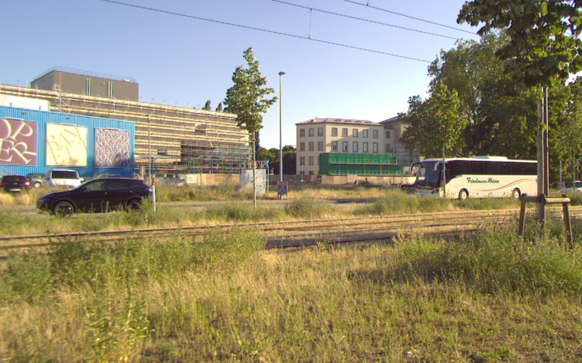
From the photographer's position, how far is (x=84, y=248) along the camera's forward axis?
593 cm

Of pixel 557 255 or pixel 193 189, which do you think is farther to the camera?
pixel 193 189

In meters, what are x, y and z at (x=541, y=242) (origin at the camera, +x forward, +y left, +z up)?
(6.12, -3.47, -0.81)

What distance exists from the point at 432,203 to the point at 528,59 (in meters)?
12.9

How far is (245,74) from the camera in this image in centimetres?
1741

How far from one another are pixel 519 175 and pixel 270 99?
91.8ft

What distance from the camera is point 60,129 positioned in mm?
50496

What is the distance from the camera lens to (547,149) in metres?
46.9

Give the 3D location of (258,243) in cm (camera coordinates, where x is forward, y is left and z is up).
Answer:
(768, 54, -99)

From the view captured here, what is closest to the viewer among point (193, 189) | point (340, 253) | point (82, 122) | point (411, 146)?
point (340, 253)

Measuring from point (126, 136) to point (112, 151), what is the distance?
252 centimetres

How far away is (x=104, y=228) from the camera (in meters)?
12.4

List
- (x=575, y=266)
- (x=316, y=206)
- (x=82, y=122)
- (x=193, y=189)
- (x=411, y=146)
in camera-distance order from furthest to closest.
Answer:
(x=411, y=146), (x=82, y=122), (x=193, y=189), (x=316, y=206), (x=575, y=266)

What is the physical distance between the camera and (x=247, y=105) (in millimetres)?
18576

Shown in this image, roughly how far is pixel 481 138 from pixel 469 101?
7435 millimetres

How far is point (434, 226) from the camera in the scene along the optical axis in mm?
12076

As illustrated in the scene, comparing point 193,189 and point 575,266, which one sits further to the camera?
point 193,189

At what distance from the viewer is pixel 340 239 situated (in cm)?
966

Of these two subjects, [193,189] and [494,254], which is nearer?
[494,254]

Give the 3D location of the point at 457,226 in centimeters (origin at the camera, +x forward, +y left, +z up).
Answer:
(1185, -442, -116)

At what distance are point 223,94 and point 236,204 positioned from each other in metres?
4.93

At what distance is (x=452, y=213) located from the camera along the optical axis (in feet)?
53.3

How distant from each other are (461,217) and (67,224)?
11903 mm
